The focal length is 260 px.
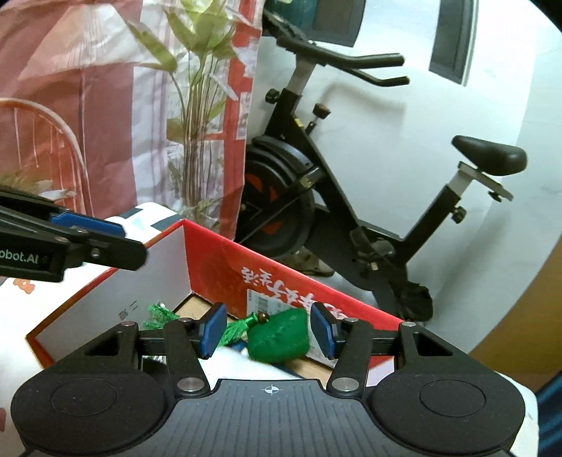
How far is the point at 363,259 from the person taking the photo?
66.0 cm

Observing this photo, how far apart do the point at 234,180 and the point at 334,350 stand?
2.506ft

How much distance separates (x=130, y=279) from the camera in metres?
0.245

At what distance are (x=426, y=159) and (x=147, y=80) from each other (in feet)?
3.097

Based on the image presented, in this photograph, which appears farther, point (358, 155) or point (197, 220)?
point (358, 155)

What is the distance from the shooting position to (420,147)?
2.703 ft

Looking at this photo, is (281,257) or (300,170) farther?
(281,257)

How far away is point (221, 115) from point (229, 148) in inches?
4.27

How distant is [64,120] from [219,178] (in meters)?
0.478

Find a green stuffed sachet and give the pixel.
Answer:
(281, 335)

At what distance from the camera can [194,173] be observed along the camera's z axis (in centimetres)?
64.9

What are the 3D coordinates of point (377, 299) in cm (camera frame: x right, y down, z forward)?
(42.8, 20.9, 95.6)

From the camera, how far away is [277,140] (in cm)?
83.2

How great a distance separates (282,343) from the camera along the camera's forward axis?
24.6cm

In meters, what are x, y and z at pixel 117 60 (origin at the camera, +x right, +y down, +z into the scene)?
(-0.266, -0.325, 0.316)

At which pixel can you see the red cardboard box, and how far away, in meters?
(217, 260), 0.299 meters

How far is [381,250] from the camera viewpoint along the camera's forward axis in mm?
633

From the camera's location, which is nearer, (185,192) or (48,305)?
(48,305)

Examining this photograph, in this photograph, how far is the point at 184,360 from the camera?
0.066m
